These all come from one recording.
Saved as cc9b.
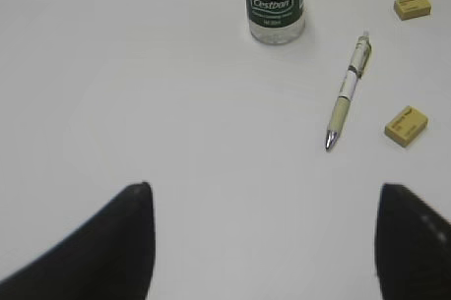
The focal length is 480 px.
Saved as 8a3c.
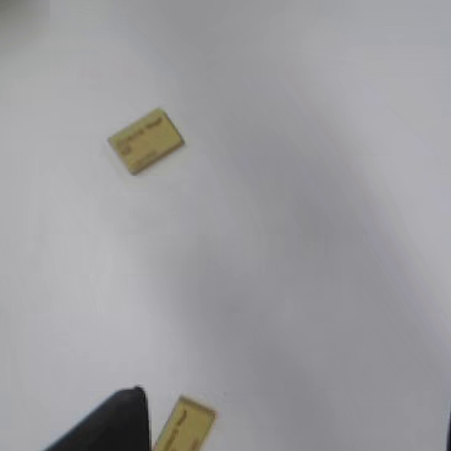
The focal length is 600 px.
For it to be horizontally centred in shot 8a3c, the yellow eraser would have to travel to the right.
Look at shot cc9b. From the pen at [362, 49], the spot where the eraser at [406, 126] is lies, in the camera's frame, 0.7 inches to the right, 2.7 inches down and 2.8 inches back.
